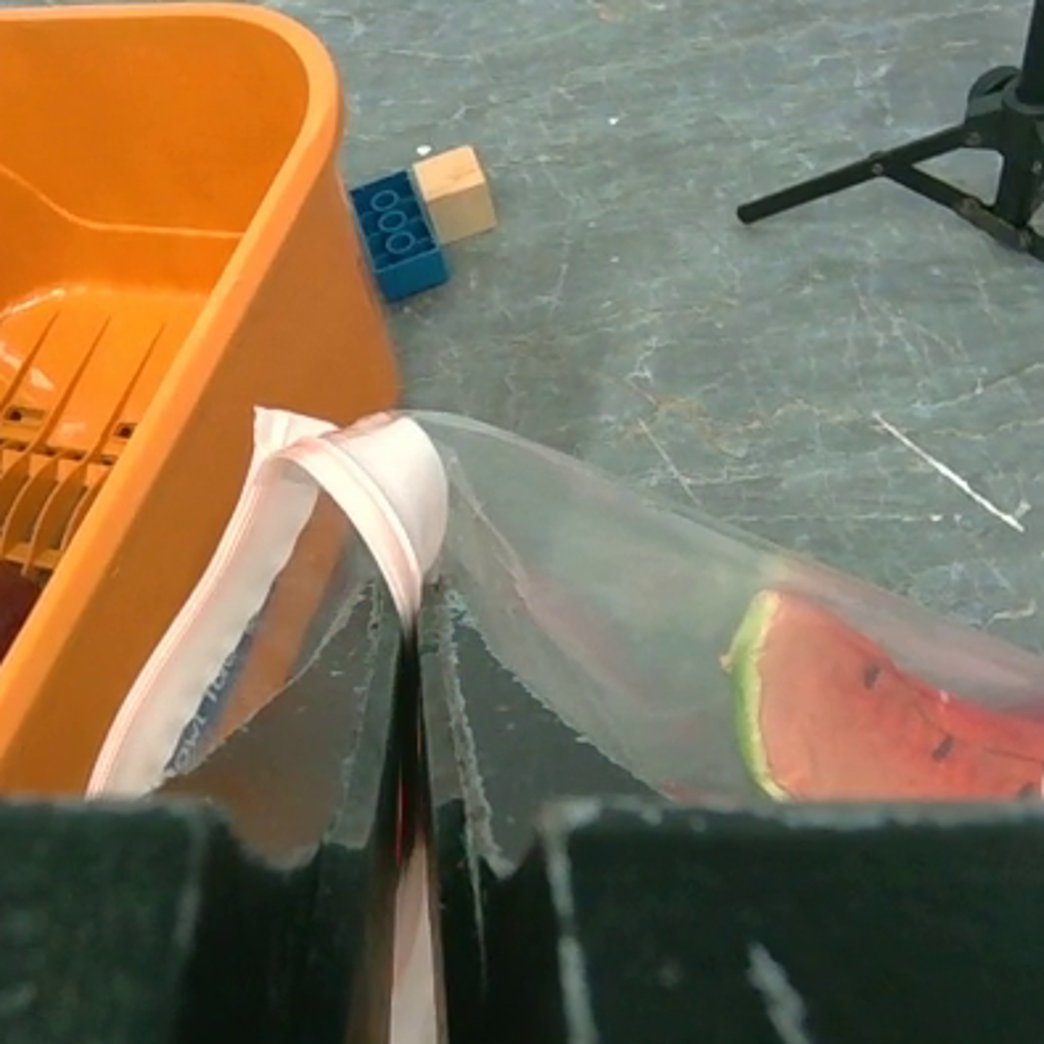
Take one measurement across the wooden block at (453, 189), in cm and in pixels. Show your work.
Real span: about 4.1 cm
Edges: (440, 153), (471, 237)
Span in pixels = sqrt((471 - 440)^2 + (237 - 153)^2) = 90 px
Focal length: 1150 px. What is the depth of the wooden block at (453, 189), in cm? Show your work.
Distance = focal length * real span / span in pixels = 1150 * 4.1 / 90 = 52.4 cm
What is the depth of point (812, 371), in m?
0.453
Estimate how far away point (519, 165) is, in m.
0.568
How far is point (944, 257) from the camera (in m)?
0.469
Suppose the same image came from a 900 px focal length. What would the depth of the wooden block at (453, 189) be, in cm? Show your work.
Distance = focal length * real span / span in pixels = 900 * 4.1 / 90 = 41.0 cm
